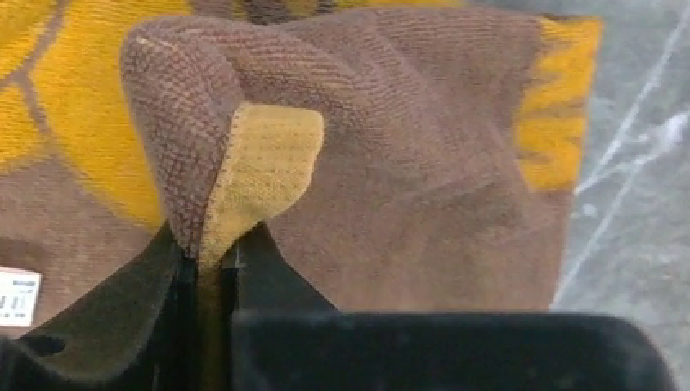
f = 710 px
Compare the depth of pixel (144,184) and pixel (672,226). Which is farther?
Answer:
pixel (672,226)
Give me the direct distance from pixel (131,200) to pixel (609,77). Roughly is fine. Say it as you would aloud.
Answer:
twenty centimetres
Which is closer: pixel (131,200), pixel (425,287)?
Answer:
pixel (131,200)
Assess if pixel (398,13) is at a larger distance from the camera than pixel (609,77).
Answer:
no
From the camera, how far is pixel (259,2)? Roughly is fine. Say it as you would aloud.
Answer:
twenty centimetres
Let me check the distance from pixel (259,2) to pixel (425,287). Roughly is fine. Say it as you would aloud.
Answer:
eleven centimetres
